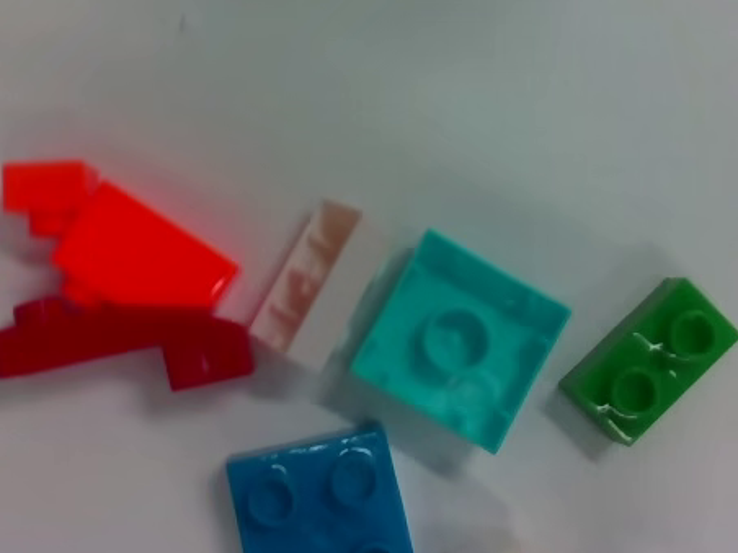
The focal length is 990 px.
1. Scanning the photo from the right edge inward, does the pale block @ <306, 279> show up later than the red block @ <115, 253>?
no
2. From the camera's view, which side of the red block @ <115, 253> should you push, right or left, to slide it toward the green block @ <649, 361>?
left
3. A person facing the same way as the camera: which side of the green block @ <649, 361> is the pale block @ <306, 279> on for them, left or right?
left
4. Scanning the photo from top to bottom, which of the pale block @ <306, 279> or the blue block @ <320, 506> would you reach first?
the pale block
